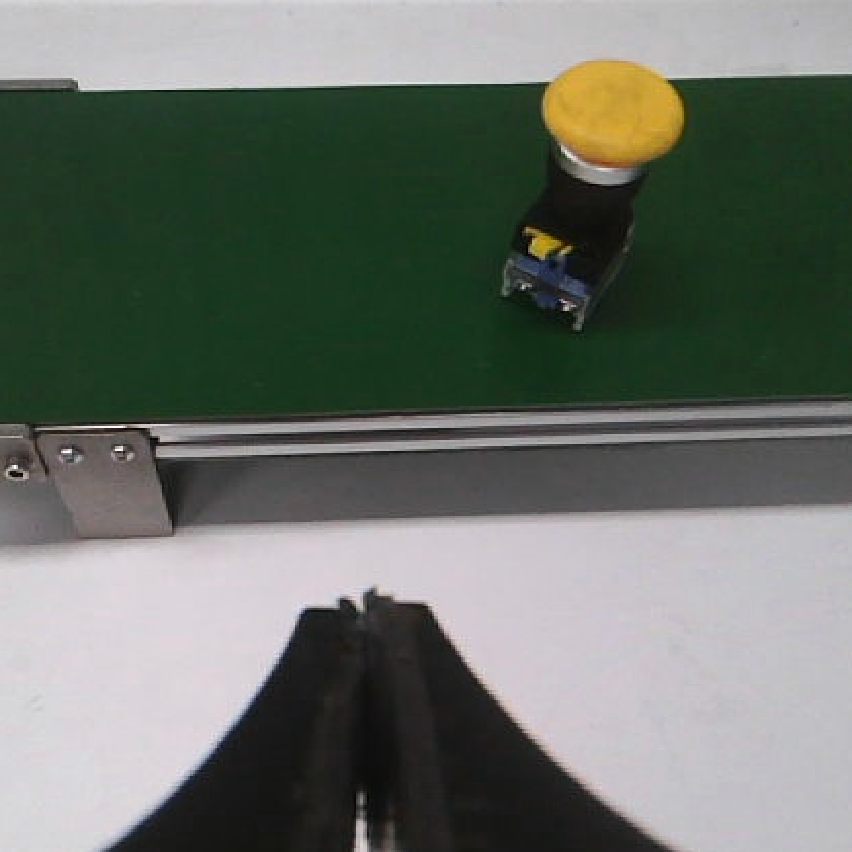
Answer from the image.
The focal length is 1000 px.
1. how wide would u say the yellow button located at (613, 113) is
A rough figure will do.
4 cm.
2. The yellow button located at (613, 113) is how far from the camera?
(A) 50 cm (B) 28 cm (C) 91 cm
(B)
